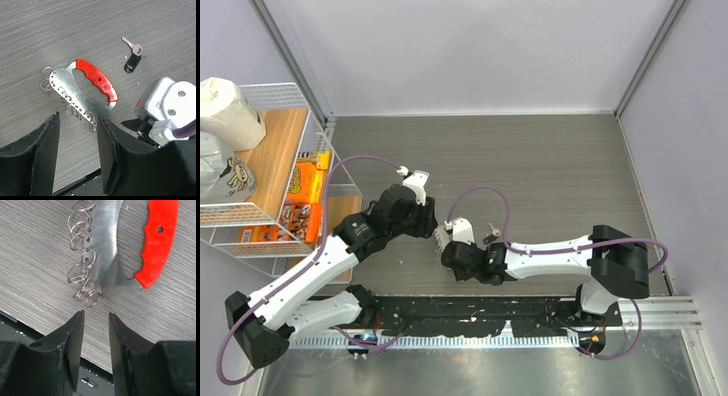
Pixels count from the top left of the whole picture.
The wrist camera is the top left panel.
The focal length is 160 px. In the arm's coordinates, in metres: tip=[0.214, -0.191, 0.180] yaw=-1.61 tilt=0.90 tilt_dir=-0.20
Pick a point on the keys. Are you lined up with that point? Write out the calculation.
Keys: at (132, 57)
Spot straight below the gripper: (62, 108)
Offset right in the picture ≈ 0.145 m
Offset up in the picture ≈ 0.106 m
Picture right, in the arm's axes = (cos(yaw), sin(yaw)) = (cos(-1.61), sin(-1.61)) = (-0.039, -0.999)
Picture up, in the arm's axes = (-sin(yaw), cos(yaw)) = (0.999, -0.039)
Move = offset right * picture right + offset up * picture up = 0.145 * (-0.039, -0.999) + 0.106 * (0.999, -0.039) = (0.100, -0.149) m
Goal = tip + move = (0.214, -0.191) + (0.100, -0.149) = (0.314, -0.340) m
Distance to move = sqrt(0.100^2 + (-0.149)^2) = 0.179 m
Lined up (within 0.02 m)? 0.179 >= 0.02, so no
